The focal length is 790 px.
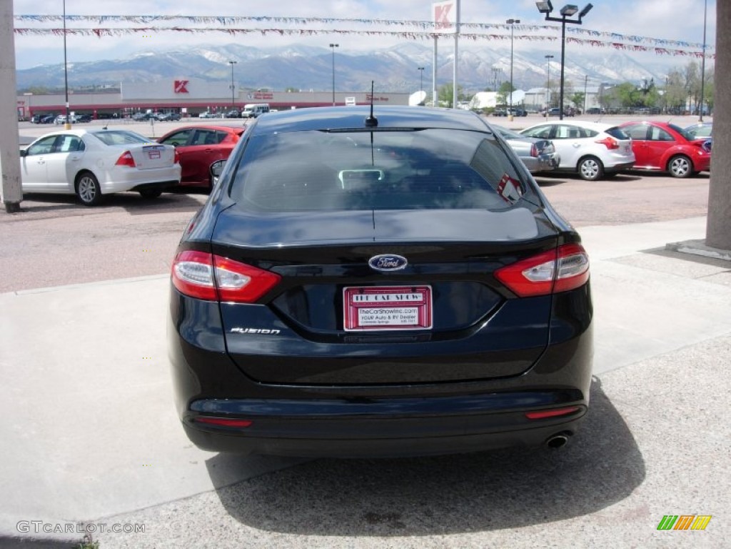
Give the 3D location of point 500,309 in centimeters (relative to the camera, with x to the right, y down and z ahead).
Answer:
(54, 14, 315)

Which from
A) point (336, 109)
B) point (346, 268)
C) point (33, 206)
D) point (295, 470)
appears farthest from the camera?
point (33, 206)

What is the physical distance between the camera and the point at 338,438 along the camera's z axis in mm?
3074

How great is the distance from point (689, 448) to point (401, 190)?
1997 millimetres

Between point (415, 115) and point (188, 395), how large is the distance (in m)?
2.12

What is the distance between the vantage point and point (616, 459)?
3.92 meters

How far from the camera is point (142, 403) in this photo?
4613 mm

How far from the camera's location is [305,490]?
3.65 m

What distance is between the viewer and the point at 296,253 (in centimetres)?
309

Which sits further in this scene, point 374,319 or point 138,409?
point 138,409

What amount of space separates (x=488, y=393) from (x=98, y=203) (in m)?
12.9

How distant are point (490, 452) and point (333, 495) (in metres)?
0.92

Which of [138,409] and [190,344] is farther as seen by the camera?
[138,409]

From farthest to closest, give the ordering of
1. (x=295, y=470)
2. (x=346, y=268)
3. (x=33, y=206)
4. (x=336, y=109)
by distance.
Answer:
(x=33, y=206) → (x=336, y=109) → (x=295, y=470) → (x=346, y=268)

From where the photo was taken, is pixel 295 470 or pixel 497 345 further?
pixel 295 470

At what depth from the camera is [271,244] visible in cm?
313

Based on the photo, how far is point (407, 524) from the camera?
10.9ft

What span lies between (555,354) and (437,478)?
0.95 meters

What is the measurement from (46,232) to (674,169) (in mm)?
16200

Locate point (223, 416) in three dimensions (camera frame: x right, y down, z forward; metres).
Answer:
(-0.56, 0.56, 3.14)

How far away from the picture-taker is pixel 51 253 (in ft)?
31.6

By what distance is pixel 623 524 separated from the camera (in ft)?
10.9

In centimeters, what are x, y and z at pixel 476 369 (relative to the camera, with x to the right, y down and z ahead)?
(44, 37, 312)
